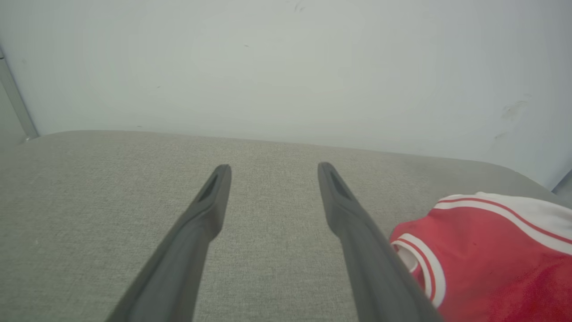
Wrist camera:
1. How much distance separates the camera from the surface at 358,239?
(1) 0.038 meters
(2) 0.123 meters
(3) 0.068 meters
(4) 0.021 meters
3
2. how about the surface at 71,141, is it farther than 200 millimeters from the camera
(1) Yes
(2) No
1
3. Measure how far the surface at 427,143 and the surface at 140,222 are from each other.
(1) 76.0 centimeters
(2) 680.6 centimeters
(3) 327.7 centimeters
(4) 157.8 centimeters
1
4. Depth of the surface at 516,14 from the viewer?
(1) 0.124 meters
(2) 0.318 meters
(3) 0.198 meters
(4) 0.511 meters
4
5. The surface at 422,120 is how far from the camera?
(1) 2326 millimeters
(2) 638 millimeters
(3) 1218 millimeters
2
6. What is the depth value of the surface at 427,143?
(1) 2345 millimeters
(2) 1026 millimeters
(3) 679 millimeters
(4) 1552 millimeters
3
